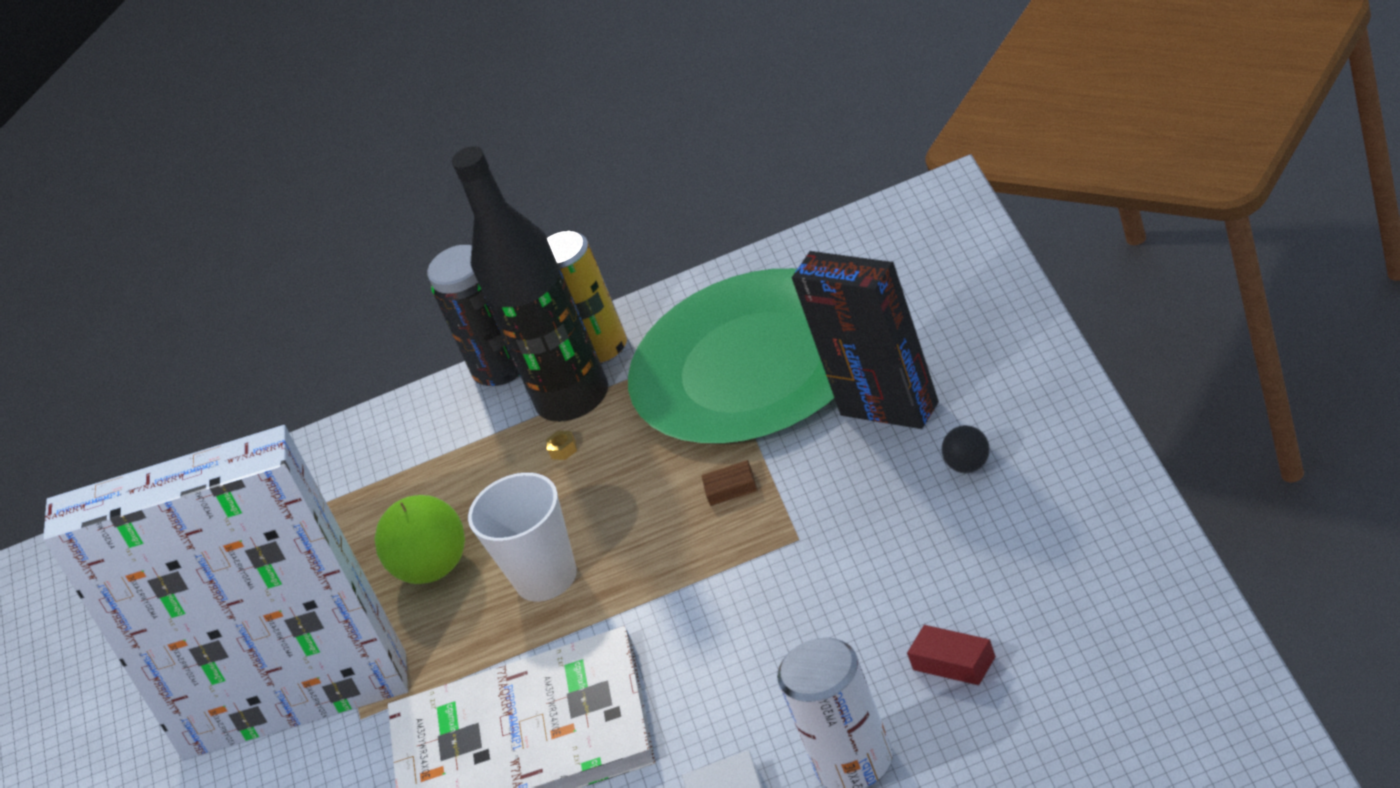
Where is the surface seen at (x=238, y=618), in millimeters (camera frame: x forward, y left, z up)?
(2483, 398, -194)

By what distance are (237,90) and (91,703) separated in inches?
96.63

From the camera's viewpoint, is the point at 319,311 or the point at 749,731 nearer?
the point at 749,731

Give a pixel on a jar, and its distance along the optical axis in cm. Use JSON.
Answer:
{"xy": [470, 317], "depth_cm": 277.9}

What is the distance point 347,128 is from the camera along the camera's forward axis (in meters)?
4.79

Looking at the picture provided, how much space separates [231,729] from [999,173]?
4.284 ft

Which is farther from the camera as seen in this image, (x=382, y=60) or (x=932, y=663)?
(x=382, y=60)

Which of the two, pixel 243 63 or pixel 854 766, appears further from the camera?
pixel 243 63

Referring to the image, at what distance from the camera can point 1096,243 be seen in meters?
4.03

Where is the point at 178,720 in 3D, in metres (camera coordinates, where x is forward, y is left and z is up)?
(2.553, 0.462, -0.289)

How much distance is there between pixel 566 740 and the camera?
2.44 meters

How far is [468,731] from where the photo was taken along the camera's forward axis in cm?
248.2

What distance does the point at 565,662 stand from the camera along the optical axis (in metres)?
2.51

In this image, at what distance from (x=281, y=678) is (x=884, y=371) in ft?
1.97

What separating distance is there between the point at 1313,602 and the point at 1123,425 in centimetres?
97.8

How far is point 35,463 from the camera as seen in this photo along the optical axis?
14.336 ft

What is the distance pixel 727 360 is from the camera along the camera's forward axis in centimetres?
276.6

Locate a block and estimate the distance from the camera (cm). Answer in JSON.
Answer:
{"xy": [951, 654], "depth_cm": 237.9}

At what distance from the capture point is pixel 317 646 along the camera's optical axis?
2516 millimetres
